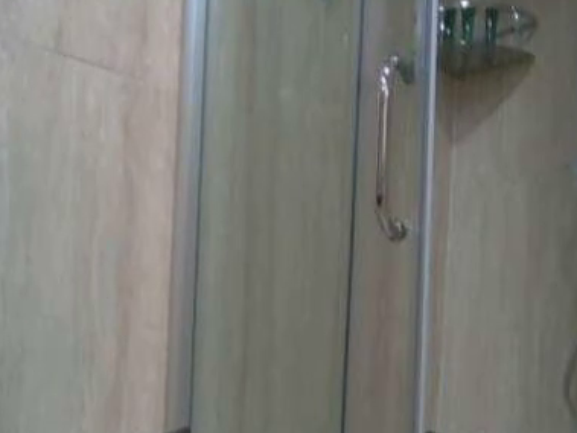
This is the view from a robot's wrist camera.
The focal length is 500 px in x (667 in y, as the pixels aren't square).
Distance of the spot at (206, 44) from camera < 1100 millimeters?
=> Yes.
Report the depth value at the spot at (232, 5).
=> About 805 millimeters.
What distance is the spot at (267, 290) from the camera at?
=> About 660 millimeters.
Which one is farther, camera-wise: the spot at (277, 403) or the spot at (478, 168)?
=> The spot at (478, 168).
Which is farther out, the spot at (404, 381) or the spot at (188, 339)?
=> The spot at (188, 339).
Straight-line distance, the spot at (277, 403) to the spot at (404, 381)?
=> About 188 millimeters.
